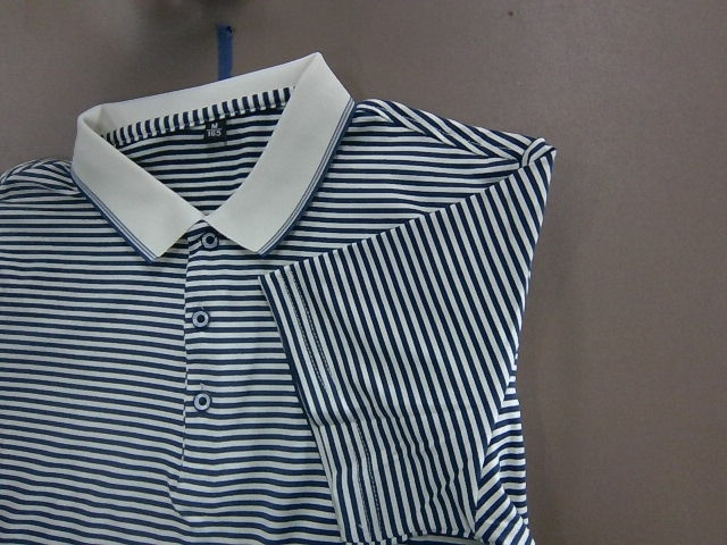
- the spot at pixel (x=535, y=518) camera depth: 28 centimeters.
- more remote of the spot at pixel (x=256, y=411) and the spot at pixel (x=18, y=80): The spot at pixel (x=18, y=80).
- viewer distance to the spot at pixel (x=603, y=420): 28 centimeters.
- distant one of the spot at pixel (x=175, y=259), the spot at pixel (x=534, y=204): The spot at pixel (x=175, y=259).
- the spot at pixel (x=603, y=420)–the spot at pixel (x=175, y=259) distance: 27 centimeters.
